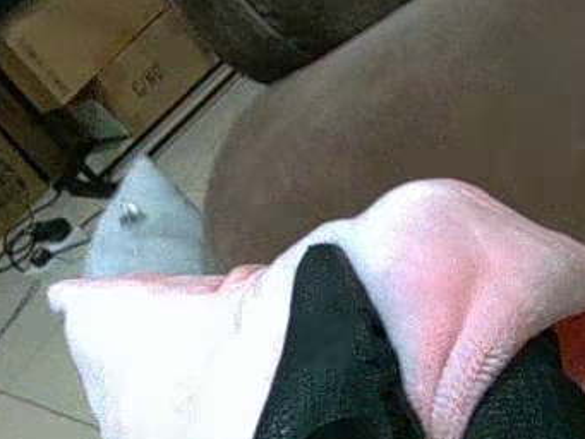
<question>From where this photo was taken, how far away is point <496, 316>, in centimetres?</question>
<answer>6.6 cm from the camera.</answer>
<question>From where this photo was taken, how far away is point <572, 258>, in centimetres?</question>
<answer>7.6 cm from the camera.</answer>
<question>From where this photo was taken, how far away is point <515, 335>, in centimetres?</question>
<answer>6.5 cm from the camera.</answer>
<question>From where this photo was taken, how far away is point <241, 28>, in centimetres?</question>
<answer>58.3 cm from the camera.</answer>
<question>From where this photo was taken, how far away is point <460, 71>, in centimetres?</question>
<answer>37.0 cm from the camera.</answer>
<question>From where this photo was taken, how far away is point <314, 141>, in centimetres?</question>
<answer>42.8 cm from the camera.</answer>
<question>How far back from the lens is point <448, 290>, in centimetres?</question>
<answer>That's 7.0 cm.</answer>
